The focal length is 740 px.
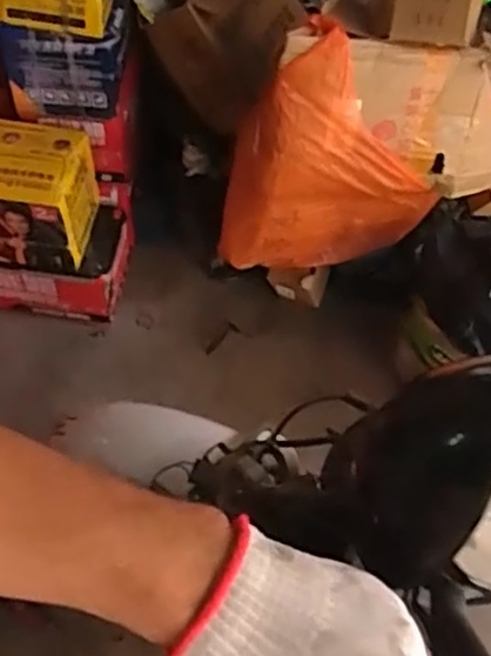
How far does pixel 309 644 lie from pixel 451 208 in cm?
146.3

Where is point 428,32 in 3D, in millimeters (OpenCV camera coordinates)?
(297, -481, 1160)

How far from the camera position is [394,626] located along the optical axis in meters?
0.318

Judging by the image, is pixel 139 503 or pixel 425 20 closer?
pixel 139 503

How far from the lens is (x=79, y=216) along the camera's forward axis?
4.861 ft

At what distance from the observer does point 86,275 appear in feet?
5.077

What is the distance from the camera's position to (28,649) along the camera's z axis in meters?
1.201

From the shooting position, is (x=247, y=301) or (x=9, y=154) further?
(x=247, y=301)

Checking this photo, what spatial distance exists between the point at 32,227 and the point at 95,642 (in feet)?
2.387

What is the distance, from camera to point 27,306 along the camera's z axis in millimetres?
1669

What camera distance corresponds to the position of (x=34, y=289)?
5.277ft

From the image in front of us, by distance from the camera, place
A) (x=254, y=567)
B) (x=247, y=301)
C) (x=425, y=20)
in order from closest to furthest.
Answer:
(x=254, y=567) < (x=425, y=20) < (x=247, y=301)

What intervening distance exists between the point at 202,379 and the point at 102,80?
0.697 meters

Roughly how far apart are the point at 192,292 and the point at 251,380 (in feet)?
0.830

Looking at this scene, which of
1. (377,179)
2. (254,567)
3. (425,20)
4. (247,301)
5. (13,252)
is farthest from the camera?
(247,301)

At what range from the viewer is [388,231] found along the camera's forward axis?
1580 millimetres

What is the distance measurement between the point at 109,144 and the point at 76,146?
123mm

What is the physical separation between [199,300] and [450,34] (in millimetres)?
839

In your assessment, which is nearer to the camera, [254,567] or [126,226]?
[254,567]

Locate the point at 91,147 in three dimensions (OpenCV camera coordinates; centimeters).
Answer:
(-31.1, -36.6, 149.4)

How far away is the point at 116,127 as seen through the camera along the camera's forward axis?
4.851 feet

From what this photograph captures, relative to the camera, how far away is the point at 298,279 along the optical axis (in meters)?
1.615

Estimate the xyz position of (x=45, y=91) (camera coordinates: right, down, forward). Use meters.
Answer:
(-0.380, -0.452, 1.402)
